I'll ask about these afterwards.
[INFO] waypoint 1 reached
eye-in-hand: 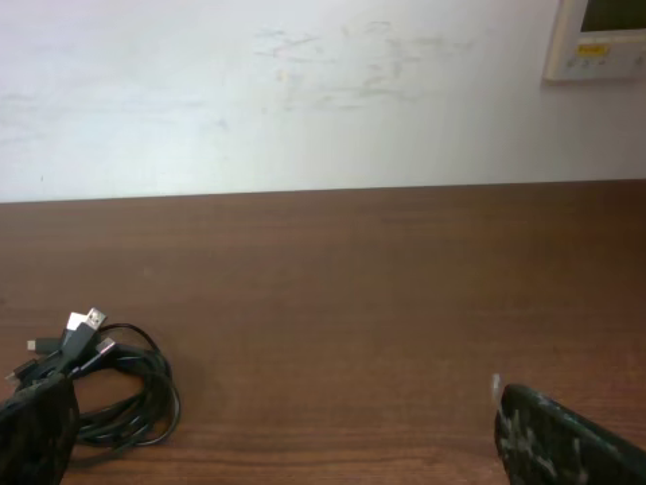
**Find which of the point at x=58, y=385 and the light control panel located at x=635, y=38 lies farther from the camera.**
light control panel located at x=635, y=38

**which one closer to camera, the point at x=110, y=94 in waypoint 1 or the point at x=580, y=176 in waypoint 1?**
point at x=110, y=94 in waypoint 1

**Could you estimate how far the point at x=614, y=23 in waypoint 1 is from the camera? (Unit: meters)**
0.554

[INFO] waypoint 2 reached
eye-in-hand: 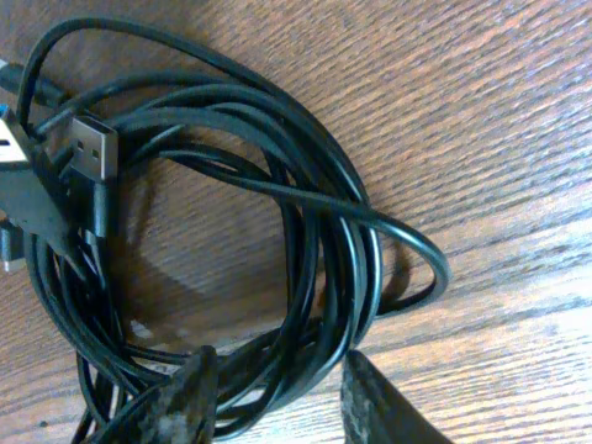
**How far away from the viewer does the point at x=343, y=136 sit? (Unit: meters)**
0.104

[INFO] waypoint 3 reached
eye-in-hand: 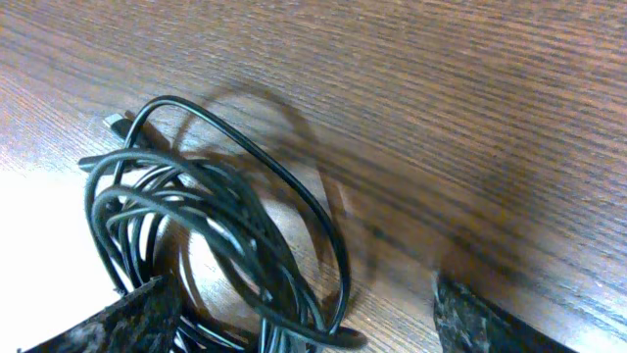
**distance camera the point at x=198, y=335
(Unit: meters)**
0.140

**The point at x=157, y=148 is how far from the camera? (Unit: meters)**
0.147

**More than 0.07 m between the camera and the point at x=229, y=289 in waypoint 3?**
Yes

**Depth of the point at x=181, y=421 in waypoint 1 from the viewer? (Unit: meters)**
0.287

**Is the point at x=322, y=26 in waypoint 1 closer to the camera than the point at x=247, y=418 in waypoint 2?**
No

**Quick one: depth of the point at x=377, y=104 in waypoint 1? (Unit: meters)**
0.582

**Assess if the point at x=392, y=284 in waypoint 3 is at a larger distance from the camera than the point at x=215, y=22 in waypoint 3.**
No

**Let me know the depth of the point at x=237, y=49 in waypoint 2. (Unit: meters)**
0.107

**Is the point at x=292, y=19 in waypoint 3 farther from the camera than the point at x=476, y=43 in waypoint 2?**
Yes

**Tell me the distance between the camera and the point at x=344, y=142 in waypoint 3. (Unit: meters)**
0.107

